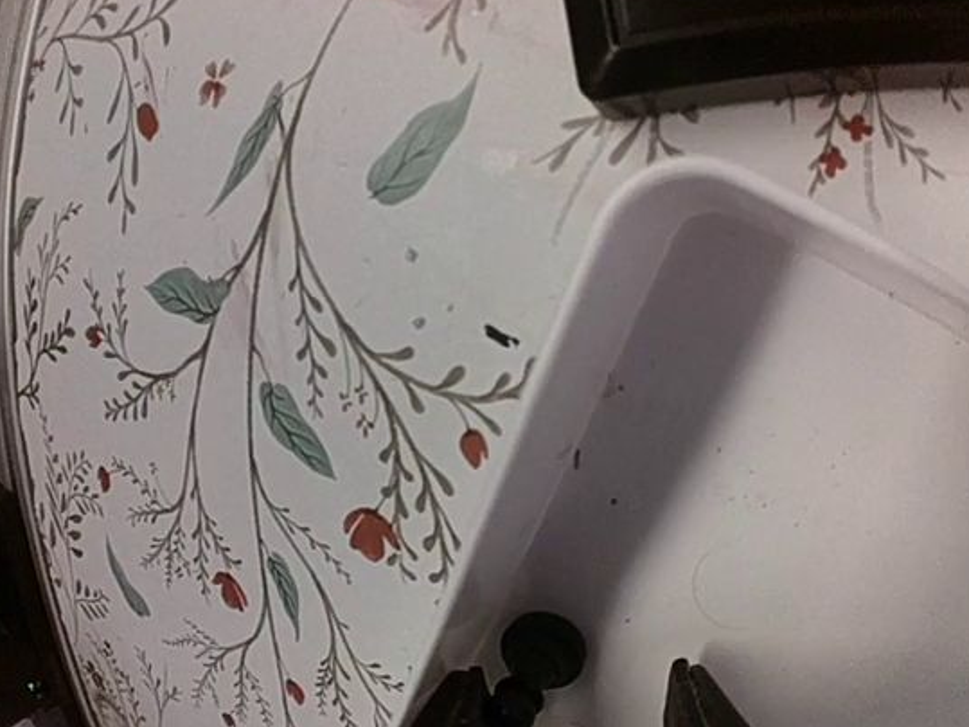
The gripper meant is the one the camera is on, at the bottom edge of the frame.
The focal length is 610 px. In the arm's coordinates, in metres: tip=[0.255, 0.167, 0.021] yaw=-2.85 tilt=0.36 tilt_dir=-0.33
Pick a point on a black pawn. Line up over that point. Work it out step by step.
Black pawn: pixel (545, 648)
Going straight down, the gripper lands at: (592, 651)
Error right in the picture ≈ -0.008 m
Error up in the picture ≈ 0.002 m
Picture right, in the arm's axes = (cos(yaw), sin(yaw)) = (cos(-2.85), sin(-2.85)) = (-0.958, -0.287)
Picture up, in the arm's axes = (-sin(yaw), cos(yaw)) = (0.287, -0.958)
Move = error right × picture right + error up × picture up = -0.008 × (-0.958, -0.287) + 0.002 × (0.287, -0.958) = (0.008, 0.000) m
New position = tip + move = (0.255, 0.167) + (0.008, 0.000) = (0.263, 0.167) m
Length of the move = √(0.008² + 0.000²) = 0.008 m
Lined up before moving (within 0.02 m)? 0.008 < 0.02, so yes
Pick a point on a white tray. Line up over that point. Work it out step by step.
White tray: pixel (844, 492)
Going straight down, the gripper lands at: (592, 651)
Error right in the picture ≈ 0.040 m
Error up in the picture ≈ 0.035 m
Picture right, in the arm's axes = (cos(yaw), sin(yaw)) = (cos(-2.85), sin(-2.85)) = (-0.958, -0.287)
Picture up, in the arm's axes = (-sin(yaw), cos(yaw)) = (0.287, -0.958)
Move = error right × picture right + error up × picture up = 0.040 × (-0.958, -0.287) + 0.035 × (0.287, -0.958) = (-0.028, -0.045) m
New position = tip + move = (0.255, 0.167) + (-0.028, -0.045) = (0.227, 0.122) m
Length of the move = √((-0.028)² + (-0.045)²) = 0.053 m
Lined up before moving (within 0.02 m)? 0.053 ≥ 0.02, so no
